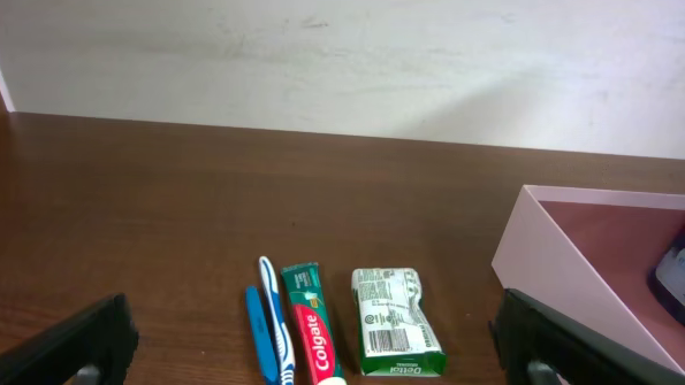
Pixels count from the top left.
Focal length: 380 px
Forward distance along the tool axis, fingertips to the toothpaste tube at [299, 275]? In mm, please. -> About 187 mm.
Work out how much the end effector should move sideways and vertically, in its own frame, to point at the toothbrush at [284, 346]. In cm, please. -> Left by 2 cm, then down by 15 cm.
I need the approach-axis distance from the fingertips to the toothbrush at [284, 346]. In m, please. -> About 0.11 m.
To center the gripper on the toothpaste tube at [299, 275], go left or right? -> Left.
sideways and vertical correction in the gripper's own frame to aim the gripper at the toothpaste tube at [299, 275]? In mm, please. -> Left by 16 mm, then down by 148 mm.
